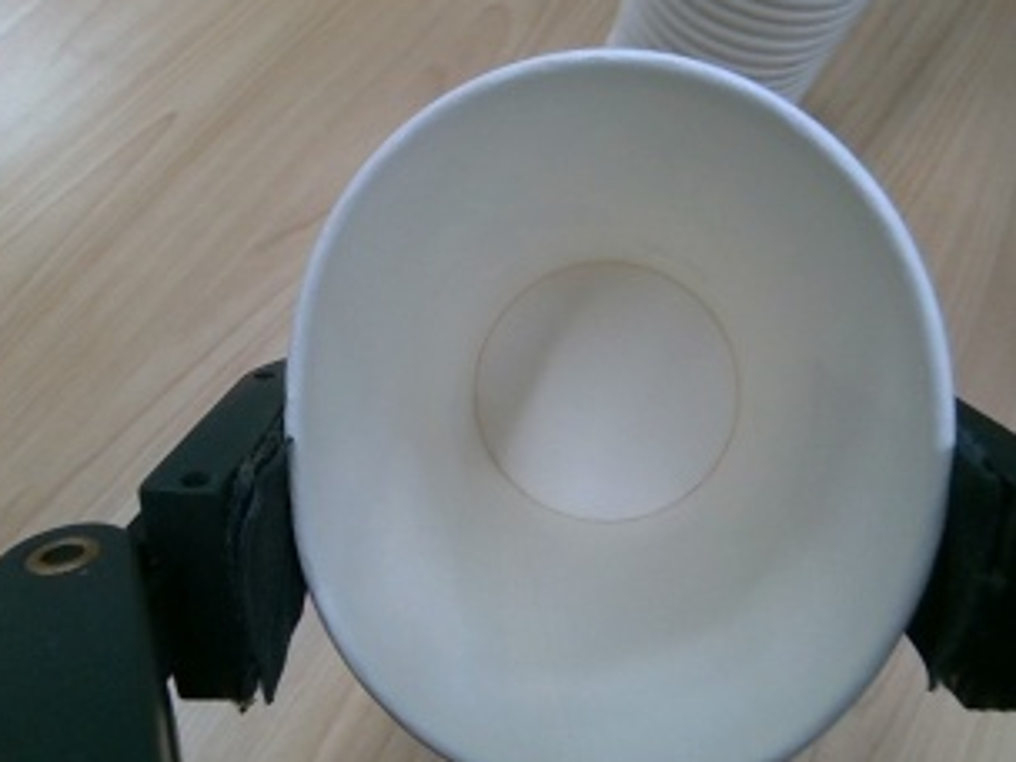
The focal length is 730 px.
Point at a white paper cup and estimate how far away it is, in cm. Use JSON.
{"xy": [623, 409], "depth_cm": 12.8}
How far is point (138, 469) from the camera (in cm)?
20.4
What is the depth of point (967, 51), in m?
0.304
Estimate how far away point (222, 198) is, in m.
0.239
